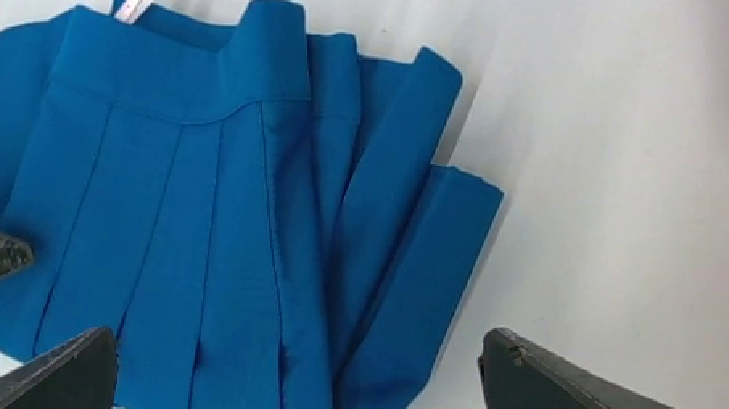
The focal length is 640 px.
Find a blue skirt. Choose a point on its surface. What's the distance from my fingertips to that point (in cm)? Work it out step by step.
Where the fingertips would meet: at (288, 344), depth ≈ 14.9 cm
Blue skirt: at (224, 194), depth ≈ 30.4 cm
Forward = object depth − fingertip depth = 30.4 − 14.9 = 15.5 cm
Right of the fingertips ≈ -3.2 cm
Down from the fingertips ≈ -5.5 cm
Total distance = √(forward² + right² + down²) = √(15.5² + (-3.2)² + (-5.5)²) = 16.8 cm
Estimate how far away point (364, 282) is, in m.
0.286
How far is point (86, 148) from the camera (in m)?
0.334
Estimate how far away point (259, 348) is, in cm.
28.2
